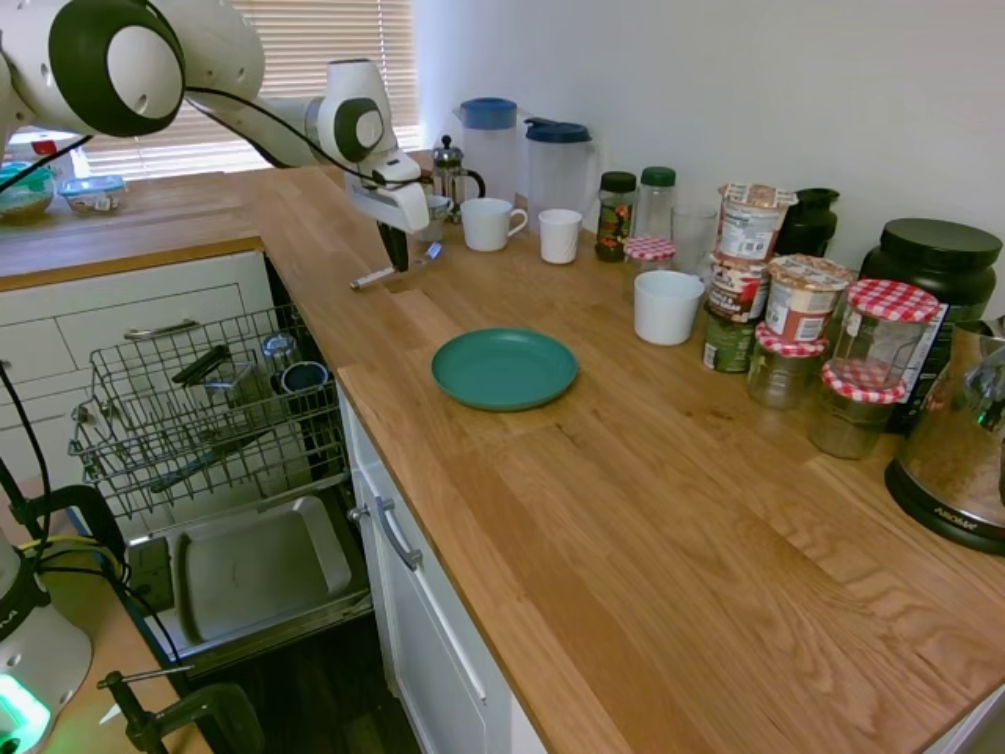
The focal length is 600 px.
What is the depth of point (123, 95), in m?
0.475
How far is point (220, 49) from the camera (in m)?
0.605
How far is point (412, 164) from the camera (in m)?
0.949
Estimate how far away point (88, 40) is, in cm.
44.8
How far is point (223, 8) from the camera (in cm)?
60.0
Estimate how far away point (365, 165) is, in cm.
94.4
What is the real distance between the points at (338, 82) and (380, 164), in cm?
12.9
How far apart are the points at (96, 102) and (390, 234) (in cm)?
59.9
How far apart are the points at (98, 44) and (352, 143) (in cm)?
41.3
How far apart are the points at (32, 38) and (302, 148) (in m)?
0.416
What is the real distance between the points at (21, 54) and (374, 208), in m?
0.594
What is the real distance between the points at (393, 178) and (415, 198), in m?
0.047
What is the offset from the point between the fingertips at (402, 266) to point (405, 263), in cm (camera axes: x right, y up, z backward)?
0.8, 0.4, 1.2
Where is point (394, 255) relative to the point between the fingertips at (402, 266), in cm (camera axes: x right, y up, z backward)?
-1.0, 1.5, 2.5
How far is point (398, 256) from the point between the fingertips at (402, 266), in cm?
3.4
